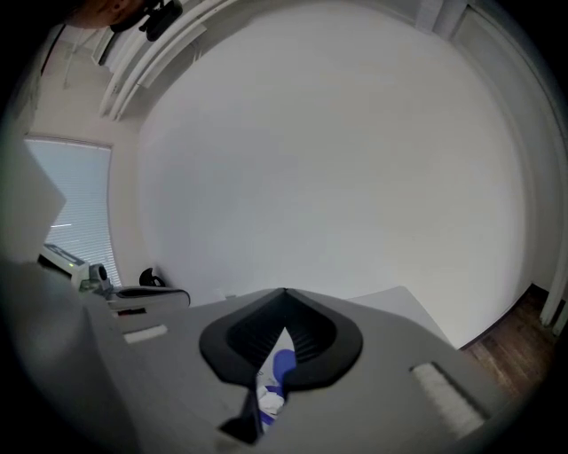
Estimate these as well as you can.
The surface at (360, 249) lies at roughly 38.4 centimeters from the camera.
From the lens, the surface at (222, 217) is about 51.9 centimeters away.
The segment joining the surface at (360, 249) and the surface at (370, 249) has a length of 3.2 centimeters.
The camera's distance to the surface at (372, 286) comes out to 38.2 centimeters.
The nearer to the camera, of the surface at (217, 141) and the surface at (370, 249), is the surface at (370, 249).
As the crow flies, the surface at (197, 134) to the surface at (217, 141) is 18.2 centimeters.
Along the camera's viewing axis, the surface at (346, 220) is 38.9 centimeters out.
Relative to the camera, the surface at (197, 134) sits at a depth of 53.2 centimeters.
